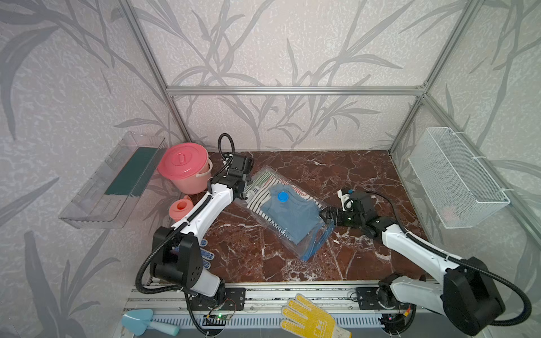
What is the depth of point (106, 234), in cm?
66.9
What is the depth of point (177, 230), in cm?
45.0
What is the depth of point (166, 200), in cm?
99.7
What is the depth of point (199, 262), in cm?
46.8
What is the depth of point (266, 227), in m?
0.92
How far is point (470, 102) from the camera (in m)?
0.76
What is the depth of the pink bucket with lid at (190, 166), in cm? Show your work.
Physical size: about 18.8 cm
Endpoints: (173, 180), (206, 151)
Apparent size = sqrt((206 - 173)^2 + (180 - 151)^2) = 44 px
Focal length: about 210 px
Distance from the camera = focal length * physical size / apparent size = 210 * 18.8 / 44 = 89.7 cm
